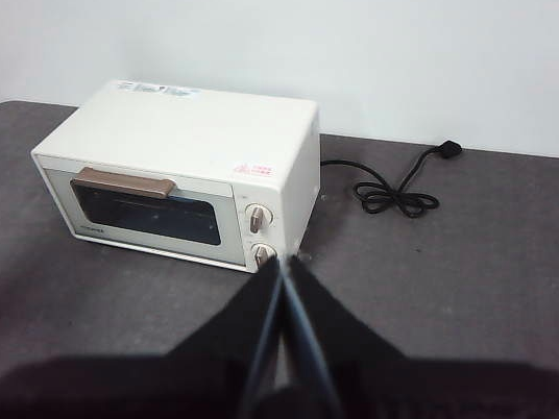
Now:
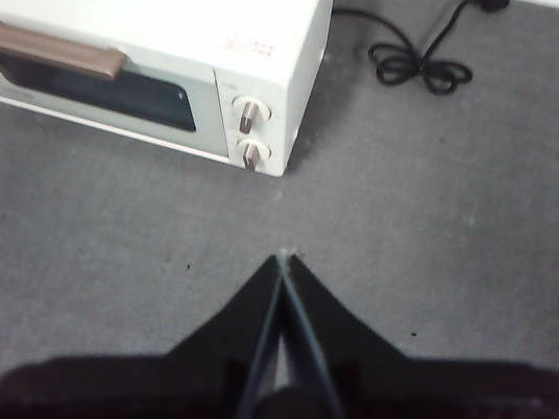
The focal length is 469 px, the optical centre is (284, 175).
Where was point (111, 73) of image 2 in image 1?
[163, 192]
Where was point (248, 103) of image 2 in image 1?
[256, 208]
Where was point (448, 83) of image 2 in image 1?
[419, 209]
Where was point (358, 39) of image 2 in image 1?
[346, 182]
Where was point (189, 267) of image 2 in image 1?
hidden
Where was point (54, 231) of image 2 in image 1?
[107, 332]
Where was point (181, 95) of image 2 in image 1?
[210, 211]
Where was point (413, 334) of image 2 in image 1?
hidden
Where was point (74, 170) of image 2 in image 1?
[126, 286]
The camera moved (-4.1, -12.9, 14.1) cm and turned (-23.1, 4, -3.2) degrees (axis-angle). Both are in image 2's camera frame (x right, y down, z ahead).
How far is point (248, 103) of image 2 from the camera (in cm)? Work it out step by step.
Same point in image 1: (256, 208)
Lens distortion: small
Corrected for the turn = (256, 208) rotated by (23.1, -4, 3.2) degrees = (224, 10)
Disparity in y = 10 − 103 = -93 px
Pixels from centre = 10 − 175 = -165 px
Depth = (focal length × move down − pixels from centre × move ahead) ÷ disparity = (469 × (-12.9) − (-165) × 14.1) ÷ (-93) = (-6050.1 − (-2326.5)) ÷ (-93) = -3723.6 ÷ (-93) = 40.0 cm
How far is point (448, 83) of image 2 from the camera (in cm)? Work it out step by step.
Same point in image 1: (419, 209)
Lens distortion: small
Corrected for the turn = (419, 209) rotated by (23.1, -4, 3.2) degrees = (393, 22)
Disparity in y = 22 − 83 = -61 px
Pixels from centre = 22 − 175 = -153 px
Depth = (focal length × move down − pixels from centre × move ahead) ÷ disparity = (469 × (-12.9) − (-153) × 14.1) ÷ (-61) = (-6050.1 − (-2157.3)) ÷ (-61) = -3892.8 ÷ (-61) = 63.8 cm
